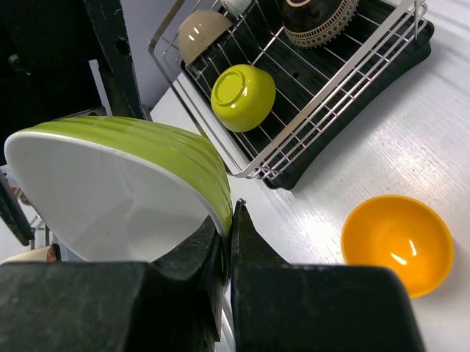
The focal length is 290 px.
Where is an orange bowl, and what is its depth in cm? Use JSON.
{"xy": [396, 242], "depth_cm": 34.5}
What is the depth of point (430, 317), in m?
0.325
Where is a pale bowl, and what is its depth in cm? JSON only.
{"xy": [202, 33], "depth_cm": 48.3}
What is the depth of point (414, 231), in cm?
33.3
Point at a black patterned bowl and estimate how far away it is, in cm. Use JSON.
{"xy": [316, 16], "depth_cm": 38.6}
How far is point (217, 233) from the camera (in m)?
0.102
